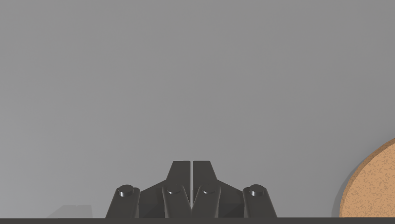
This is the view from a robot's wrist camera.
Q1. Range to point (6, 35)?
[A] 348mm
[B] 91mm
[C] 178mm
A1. [C] 178mm

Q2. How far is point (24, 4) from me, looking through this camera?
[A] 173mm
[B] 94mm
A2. [A] 173mm

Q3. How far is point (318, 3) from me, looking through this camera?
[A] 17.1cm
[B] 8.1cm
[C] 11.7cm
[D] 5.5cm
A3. [A] 17.1cm

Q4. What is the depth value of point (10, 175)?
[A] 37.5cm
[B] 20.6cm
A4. [B] 20.6cm

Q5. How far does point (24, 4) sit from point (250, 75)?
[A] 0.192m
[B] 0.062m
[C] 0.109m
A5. [C] 0.109m

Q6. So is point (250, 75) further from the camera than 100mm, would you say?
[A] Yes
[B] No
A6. [A] Yes

